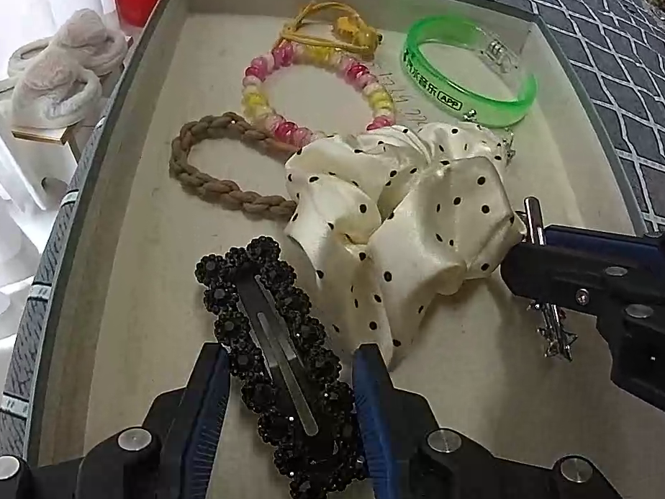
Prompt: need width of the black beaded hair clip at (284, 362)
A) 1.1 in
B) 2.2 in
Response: A) 1.1 in

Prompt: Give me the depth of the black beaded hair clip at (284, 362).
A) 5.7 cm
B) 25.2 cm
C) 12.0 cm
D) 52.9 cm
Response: C) 12.0 cm

